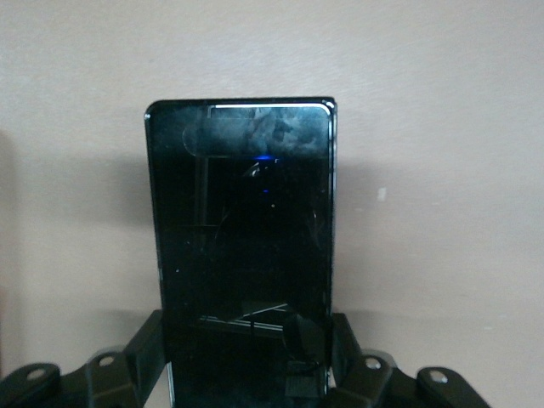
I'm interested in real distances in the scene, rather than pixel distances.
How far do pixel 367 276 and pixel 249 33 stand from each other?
0.118 meters

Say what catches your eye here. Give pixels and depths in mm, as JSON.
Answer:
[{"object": "phone", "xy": [243, 212], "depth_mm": 124}]

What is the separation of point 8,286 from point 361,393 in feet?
0.526

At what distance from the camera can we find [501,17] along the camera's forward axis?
13.4 centimetres

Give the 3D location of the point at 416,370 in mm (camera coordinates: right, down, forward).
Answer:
(70, 81, 161)

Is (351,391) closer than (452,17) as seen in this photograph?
Yes

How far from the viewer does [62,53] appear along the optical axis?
13.5 centimetres

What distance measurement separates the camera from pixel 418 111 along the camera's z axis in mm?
140

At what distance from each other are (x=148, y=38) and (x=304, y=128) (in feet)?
0.253

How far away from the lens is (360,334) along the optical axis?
157 millimetres

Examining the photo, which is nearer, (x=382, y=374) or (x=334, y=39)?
(x=382, y=374)

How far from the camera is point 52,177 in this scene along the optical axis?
0.470 ft

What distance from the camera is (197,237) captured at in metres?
0.127

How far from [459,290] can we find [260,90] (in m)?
0.129

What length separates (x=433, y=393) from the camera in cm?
9.4

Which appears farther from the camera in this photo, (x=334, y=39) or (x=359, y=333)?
(x=359, y=333)

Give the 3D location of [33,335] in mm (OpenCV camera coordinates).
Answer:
(-115, 62, 156)

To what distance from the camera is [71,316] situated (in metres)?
0.154
